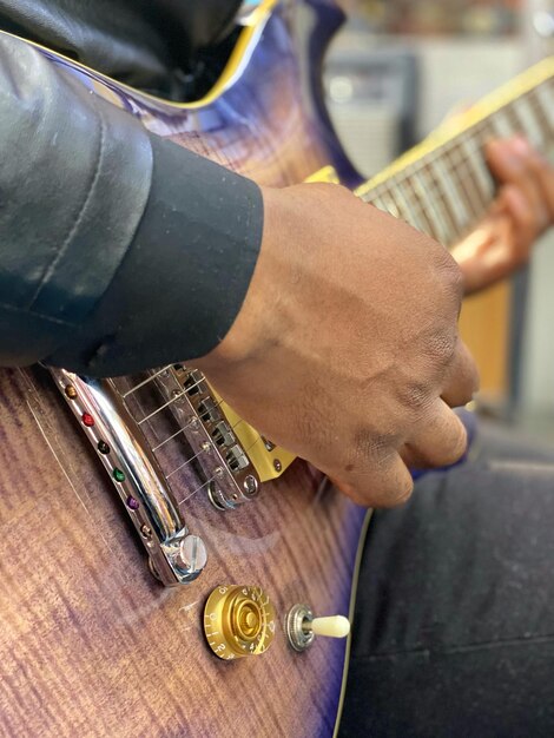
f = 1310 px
Give me the longest visible dimension of the fret wire located at [465, 182]. Give it in mm.
46mm
Which sits closer to the camera, the fret wire located at [465, 182] or the jacket cuff located at [173, 270], in this frame?
The jacket cuff
I need the actual distance from the jacket cuff located at [173, 270] to the fret wire located at [465, 182], not the on-screen one. Give it in mm.
400mm
